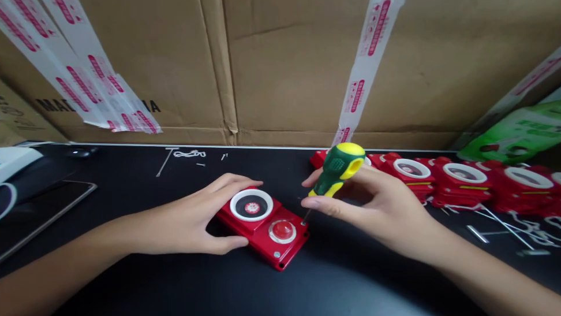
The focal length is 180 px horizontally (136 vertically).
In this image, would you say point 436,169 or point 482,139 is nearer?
point 436,169

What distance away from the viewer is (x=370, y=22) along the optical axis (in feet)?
0.841

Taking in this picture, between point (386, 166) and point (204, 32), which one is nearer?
point (204, 32)

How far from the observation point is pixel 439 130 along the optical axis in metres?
0.447

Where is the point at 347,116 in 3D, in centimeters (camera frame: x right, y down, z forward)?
(14.4, -12.1, 39.3)

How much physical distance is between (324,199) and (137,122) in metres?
0.427

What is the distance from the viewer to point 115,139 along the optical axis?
395mm

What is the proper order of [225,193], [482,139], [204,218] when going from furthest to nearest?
[482,139], [225,193], [204,218]

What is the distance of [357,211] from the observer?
170 mm

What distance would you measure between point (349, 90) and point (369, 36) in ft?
0.350

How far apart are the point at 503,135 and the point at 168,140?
0.718 meters

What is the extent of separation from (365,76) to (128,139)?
0.534 meters

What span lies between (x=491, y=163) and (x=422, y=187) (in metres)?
0.178

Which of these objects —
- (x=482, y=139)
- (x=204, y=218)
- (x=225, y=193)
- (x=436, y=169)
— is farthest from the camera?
(x=482, y=139)

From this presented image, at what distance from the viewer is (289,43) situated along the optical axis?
27.3 cm

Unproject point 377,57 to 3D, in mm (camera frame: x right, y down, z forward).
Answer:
(162, -223, 298)

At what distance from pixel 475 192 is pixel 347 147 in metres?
0.320

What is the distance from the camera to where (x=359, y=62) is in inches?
11.93

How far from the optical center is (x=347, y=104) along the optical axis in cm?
36.9

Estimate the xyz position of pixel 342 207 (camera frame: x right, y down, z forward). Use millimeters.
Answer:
(56, 59, 172)

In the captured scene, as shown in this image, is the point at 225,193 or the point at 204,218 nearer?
the point at 204,218

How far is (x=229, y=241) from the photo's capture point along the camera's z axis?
205mm

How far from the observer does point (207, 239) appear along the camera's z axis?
198 millimetres
